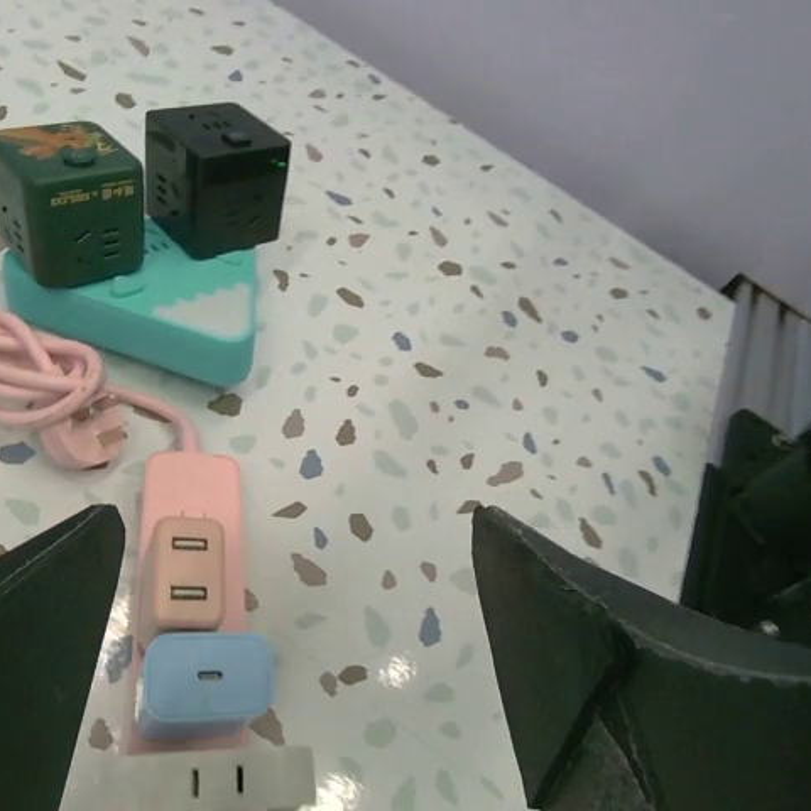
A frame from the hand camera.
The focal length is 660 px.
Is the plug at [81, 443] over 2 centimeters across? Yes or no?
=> Yes
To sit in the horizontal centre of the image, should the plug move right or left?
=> Right
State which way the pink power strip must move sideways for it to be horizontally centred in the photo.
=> Right
